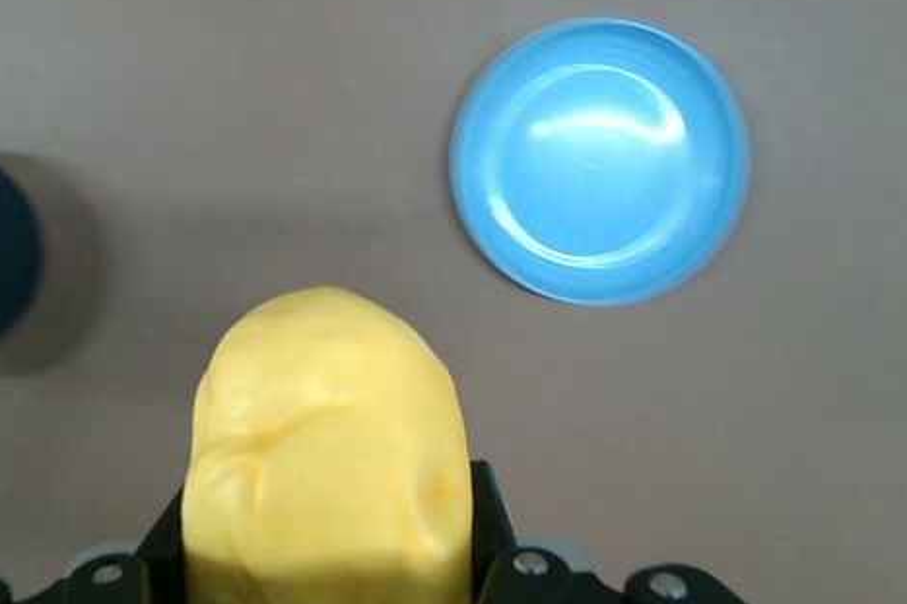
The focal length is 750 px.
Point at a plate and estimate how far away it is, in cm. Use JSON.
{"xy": [601, 140], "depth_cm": 53.3}
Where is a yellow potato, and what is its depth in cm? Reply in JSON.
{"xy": [329, 492], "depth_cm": 11.5}
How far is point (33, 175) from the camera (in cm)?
57.1
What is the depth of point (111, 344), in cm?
58.0
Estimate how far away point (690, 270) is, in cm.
54.1
